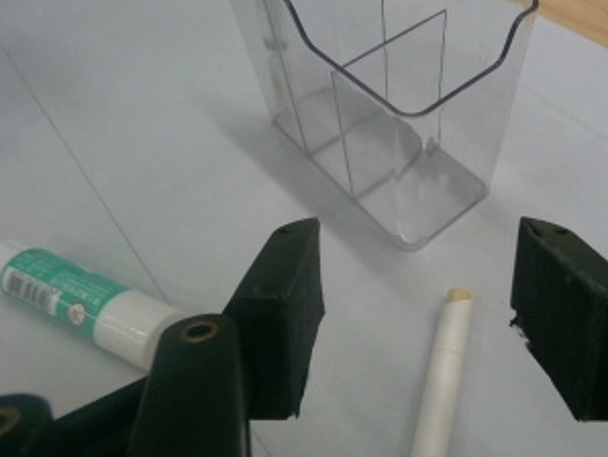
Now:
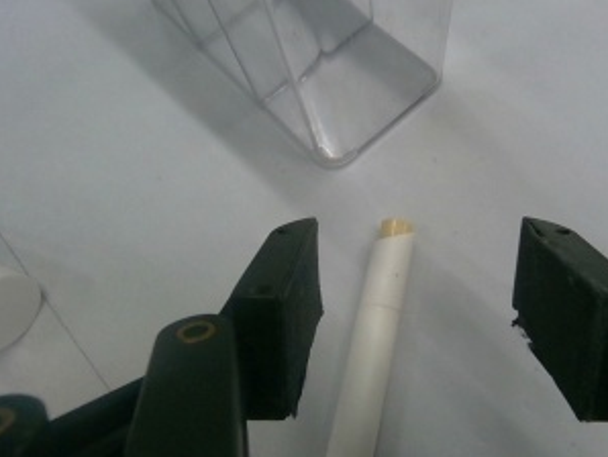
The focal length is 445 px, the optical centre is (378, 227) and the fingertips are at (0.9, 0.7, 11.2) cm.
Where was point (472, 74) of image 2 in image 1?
[512, 187]
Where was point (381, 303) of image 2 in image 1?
[448, 350]
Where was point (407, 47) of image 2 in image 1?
[465, 167]
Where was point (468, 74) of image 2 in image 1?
[509, 187]
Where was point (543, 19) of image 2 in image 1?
[566, 150]
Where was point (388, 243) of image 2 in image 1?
[453, 306]
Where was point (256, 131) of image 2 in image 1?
[350, 220]
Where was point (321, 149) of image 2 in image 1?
[399, 236]
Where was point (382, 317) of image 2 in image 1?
[449, 361]
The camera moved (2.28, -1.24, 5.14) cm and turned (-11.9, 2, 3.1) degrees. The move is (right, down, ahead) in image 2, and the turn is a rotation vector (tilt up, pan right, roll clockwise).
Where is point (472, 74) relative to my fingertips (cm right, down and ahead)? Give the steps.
Match in image 1: (512, 187)
Lens distortion: small
Corrected for the turn = (512, 187) rotated by (11.9, -2, -3.1) degrees = (496, 84)
Disparity in x = 496 - 472 = 24 px
Pixels from centre = 496 - 378 = 118 px
Depth = (focal length * move right - pixels from centre * move ahead) / disparity = (445 * 2.28 - 118 * 5.14) / 24 = (1014.6 - 606.52) / 24 = 408.08 / 24 = 17.0 cm
Right of the camera = (x - centre x) * depth / focal length = (472 - 378) * 17.0 / 445 = 3.6 cm
Down from the camera = (y - centre y) * depth / focal length = (74 - 227) * 17.0 / 445 = -5.8 cm
Offset = (right, down, depth) - fingertips = (3.6, -5.8, 17.0) - (0.9, 0.7, 11.2) = (2.7, -6.5, 5.8) cm
Between the fingers? no
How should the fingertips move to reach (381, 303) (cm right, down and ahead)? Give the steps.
Match in image 1: (448, 350)
Lens distortion: small
Corrected for the turn = (448, 350) rotated by (11.9, -2, -3.1) degrees = (434, 251)
Disparity in x = 434 - 381 = 53 px
Pixels from centre = 434 - 378 = 56 px
Depth = (focal length * move right - pixels from centre * move ahead) / disparity = (445 * 2.28 - 56 * 5.14) / 53 = (1014.6 - 287.84) / 53 = 726.76 / 53 = 13.7 cm
Right of the camera = (x - centre x) * depth / focal length = (381 - 378) * 13.7 / 445 = 0.1 cm
Down from the camera = (y - centre y) * depth / focal length = (303 - 227) * 13.7 / 445 = 2.3 cm
Offset = (right, down, depth) - fingertips = (0.1, 2.3, 13.7) - (0.9, 0.7, 11.2) = (-0.8, 1.6, 2.5) cm
Between the fingers? no
